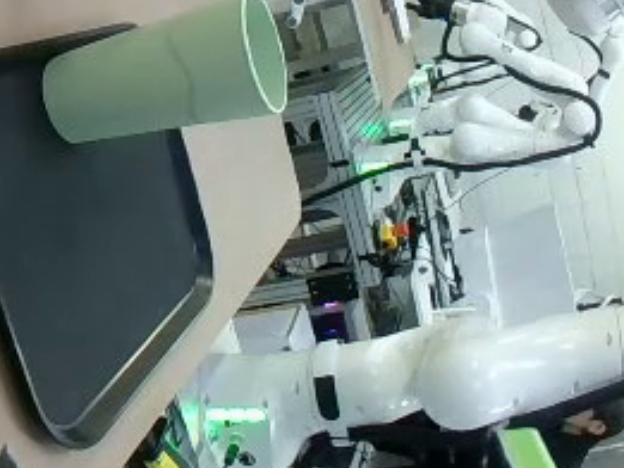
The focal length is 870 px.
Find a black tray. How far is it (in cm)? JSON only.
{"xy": [89, 232], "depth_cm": 62.8}
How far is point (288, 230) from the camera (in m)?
1.113
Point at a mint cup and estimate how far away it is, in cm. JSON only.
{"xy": [206, 65], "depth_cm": 55.0}
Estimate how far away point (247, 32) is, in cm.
54.7
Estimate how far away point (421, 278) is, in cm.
267.8
